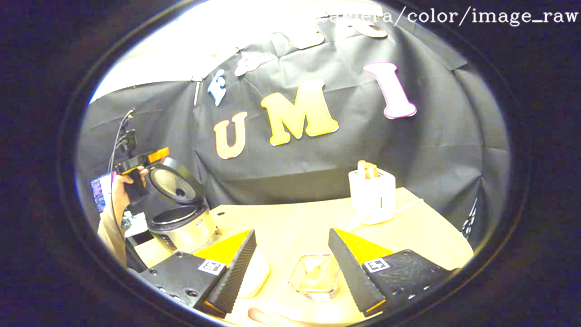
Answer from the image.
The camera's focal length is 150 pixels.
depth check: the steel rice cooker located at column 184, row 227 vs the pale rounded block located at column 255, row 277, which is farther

steel rice cooker

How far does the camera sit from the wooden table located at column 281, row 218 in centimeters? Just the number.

64.7

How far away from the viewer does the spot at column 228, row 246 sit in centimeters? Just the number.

10.3

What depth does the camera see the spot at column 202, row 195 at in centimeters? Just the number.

48.6

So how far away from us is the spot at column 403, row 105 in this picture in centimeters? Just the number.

41.5

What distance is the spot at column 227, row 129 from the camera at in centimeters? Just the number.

88.7

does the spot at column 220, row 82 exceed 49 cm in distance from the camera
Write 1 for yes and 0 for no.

1

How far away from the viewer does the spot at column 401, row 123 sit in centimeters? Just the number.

45.9

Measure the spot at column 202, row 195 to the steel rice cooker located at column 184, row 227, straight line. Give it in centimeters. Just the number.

16.9

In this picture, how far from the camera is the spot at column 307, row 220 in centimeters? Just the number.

57.1

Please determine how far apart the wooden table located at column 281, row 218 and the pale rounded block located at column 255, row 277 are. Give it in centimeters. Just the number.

38.8

